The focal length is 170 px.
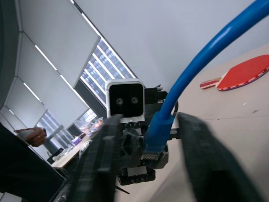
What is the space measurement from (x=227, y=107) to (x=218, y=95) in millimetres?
98

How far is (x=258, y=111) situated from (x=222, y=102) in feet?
0.428

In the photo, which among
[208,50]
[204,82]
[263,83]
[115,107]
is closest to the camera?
[208,50]

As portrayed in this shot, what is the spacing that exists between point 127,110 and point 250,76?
397mm

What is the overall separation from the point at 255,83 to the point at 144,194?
0.370 metres

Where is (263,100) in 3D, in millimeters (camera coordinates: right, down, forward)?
(257, -1, 331)

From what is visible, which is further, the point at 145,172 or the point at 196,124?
the point at 145,172

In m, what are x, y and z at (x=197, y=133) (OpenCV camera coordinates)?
(0.029, 0.015, 0.076)

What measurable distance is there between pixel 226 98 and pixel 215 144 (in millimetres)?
437

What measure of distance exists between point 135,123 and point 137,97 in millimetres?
31

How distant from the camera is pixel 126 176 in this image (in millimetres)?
208

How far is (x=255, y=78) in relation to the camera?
0.419 metres

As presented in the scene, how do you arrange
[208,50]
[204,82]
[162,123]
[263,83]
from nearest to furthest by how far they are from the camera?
[208,50] < [162,123] < [263,83] < [204,82]

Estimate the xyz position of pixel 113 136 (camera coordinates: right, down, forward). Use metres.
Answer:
(-0.010, 0.017, 0.079)

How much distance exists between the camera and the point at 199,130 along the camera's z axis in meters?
0.079

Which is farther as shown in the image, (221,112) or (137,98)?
(221,112)

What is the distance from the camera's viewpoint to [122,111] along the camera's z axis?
0.672 feet

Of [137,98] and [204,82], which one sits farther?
[204,82]

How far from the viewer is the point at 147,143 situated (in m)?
0.105

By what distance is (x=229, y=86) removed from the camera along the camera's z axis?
473 mm

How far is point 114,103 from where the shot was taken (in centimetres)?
20.2

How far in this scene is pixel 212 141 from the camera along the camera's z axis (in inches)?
2.86

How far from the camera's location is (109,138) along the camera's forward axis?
0.077 metres
